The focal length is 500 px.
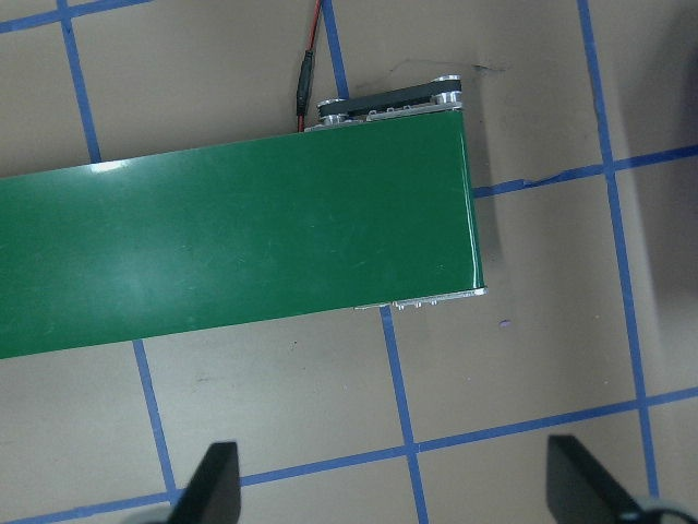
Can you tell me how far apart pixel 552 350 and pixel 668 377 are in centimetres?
12.3

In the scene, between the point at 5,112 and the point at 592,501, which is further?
the point at 5,112

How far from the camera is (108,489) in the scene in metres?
0.509

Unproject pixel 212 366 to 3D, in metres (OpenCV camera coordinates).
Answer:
(-0.142, 0.107, 0.500)

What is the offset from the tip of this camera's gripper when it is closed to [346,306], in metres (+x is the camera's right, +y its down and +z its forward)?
(-0.019, -0.020, 0.267)

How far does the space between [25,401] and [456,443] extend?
43.4 cm

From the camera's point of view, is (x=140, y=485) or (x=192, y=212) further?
(x=140, y=485)

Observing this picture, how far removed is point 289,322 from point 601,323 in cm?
31.1

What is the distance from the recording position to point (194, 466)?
1.670 ft

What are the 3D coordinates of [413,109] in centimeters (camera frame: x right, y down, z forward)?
(4.7, -12.1, 41.1)

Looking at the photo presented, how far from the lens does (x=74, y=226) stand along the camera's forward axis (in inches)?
16.51

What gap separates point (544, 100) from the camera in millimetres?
483

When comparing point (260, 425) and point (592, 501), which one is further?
point (260, 425)

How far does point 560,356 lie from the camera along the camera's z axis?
0.506 meters

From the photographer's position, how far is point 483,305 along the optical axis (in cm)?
50.0

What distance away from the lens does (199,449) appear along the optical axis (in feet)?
1.664

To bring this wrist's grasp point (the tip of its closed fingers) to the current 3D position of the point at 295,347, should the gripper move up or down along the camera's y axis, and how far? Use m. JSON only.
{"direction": "down", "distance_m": 0.028}

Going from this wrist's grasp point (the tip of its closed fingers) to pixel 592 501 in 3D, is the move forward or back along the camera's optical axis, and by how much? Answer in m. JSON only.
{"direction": "back", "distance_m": 0.042}

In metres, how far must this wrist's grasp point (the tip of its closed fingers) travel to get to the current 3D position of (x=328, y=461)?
0.382

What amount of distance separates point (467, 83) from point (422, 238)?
167 millimetres

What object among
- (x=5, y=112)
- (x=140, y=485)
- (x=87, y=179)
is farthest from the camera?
(x=140, y=485)

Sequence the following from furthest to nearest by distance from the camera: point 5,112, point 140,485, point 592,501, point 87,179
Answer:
point 140,485 → point 5,112 → point 87,179 → point 592,501

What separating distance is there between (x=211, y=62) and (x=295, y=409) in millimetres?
346

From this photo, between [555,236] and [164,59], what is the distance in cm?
41.2

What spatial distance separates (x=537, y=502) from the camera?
520mm

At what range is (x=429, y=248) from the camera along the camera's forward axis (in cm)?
42.6

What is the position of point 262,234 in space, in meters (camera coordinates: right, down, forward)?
(-0.078, -0.020, 0.422)
